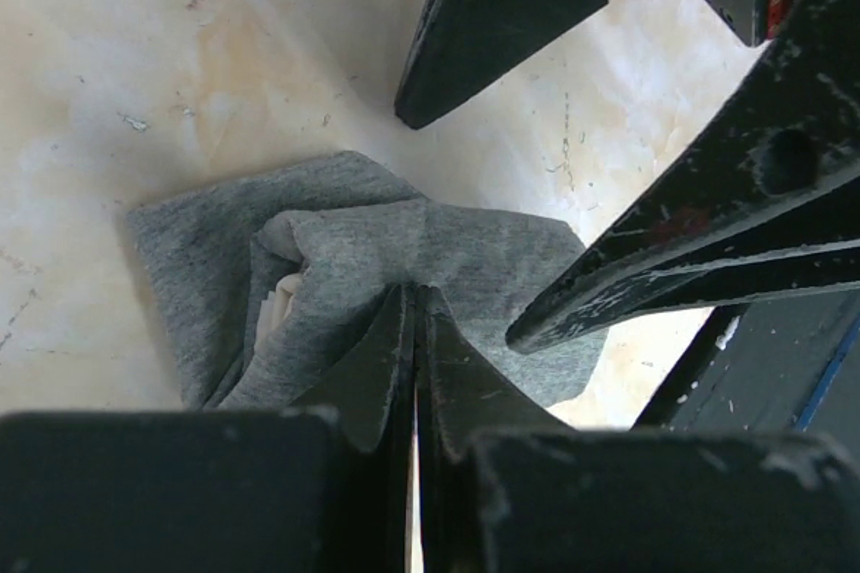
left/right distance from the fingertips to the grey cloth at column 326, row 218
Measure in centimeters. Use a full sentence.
The off-center distance of the grey cloth at column 326, row 218 from the gripper centerline is 2.0 centimeters left.
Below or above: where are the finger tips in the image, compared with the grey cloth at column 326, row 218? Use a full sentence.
In the image, the finger tips are below the grey cloth at column 326, row 218.
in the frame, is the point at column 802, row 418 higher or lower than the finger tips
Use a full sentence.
The point at column 802, row 418 is lower in the frame.
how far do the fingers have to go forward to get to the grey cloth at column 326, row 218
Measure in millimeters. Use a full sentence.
In the gripper's forward direction, the gap from the tips to the grey cloth at column 326, row 218 measures 9 millimeters.
